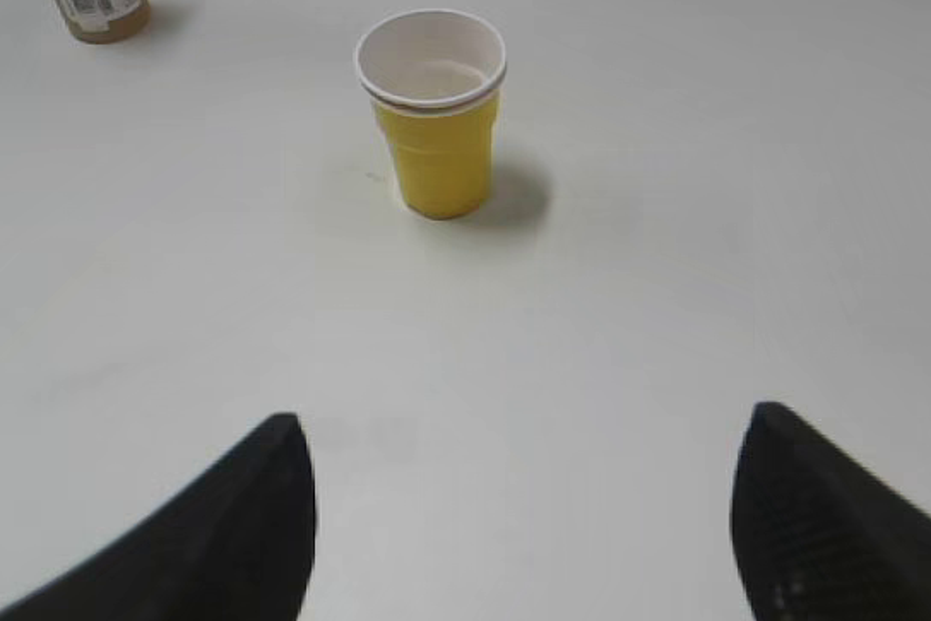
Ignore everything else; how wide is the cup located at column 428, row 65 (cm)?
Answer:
5.4 centimeters
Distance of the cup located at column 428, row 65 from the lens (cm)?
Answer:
41.6 centimeters
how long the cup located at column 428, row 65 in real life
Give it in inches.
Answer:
3.9 inches
